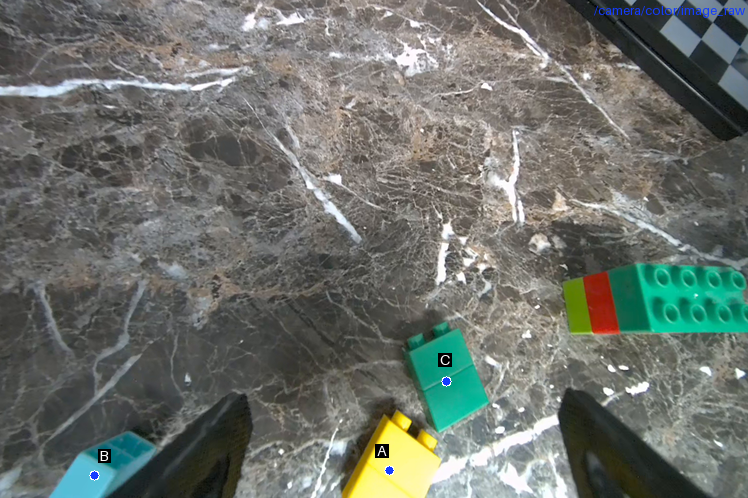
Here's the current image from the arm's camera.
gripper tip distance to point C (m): 0.081
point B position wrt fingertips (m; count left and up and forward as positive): (0.112, -0.043, 0.004)
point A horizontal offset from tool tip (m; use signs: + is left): 0.005
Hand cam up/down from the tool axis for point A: down
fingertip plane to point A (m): 0.023
